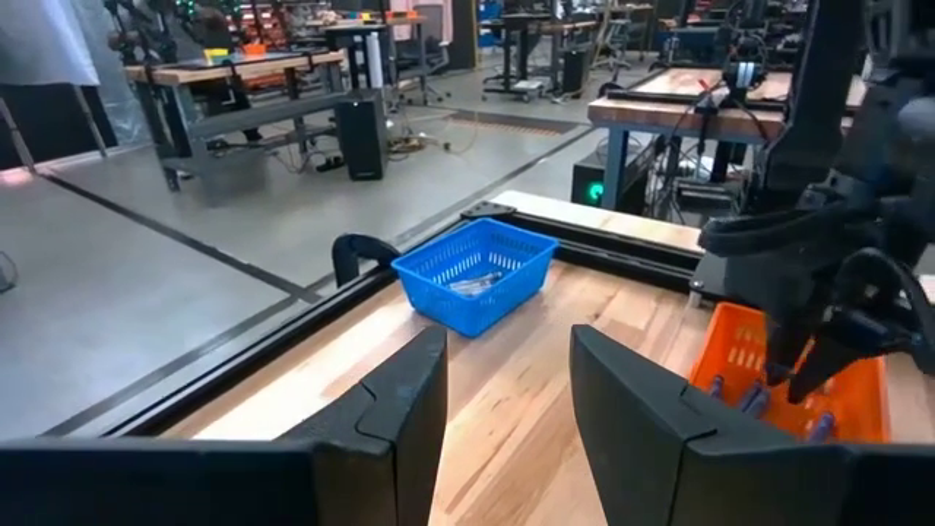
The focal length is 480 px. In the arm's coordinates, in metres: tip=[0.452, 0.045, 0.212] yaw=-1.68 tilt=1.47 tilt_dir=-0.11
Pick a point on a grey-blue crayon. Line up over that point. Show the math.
Grey-blue crayon: pixel (820, 430)
Where the gripper would land: below the image
Offset right in the image ≈ 0.246 m
Offset up in the image ≈ 0.170 m
Image right, in the arm's axes = (cos(yaw), sin(yaw)) = (cos(-1.68), sin(-1.68)) = (-0.109, -0.994)
Image up, in the arm's axes = (-sin(yaw), cos(yaw)) = (0.994, -0.109)
Move = offset right × image right + offset up × image up = 0.246 × (-0.109, -0.994) + 0.170 × (0.994, -0.109) = (0.142, -0.263) m
Goal = tip + move = (0.452, 0.045) + (0.142, -0.263) = (0.594, -0.218) m
Distance to move = √(0.142² + (-0.263)²) = 0.299 m
Lined up already (within 0.02 m)? 0.299 ≥ 0.02, so no
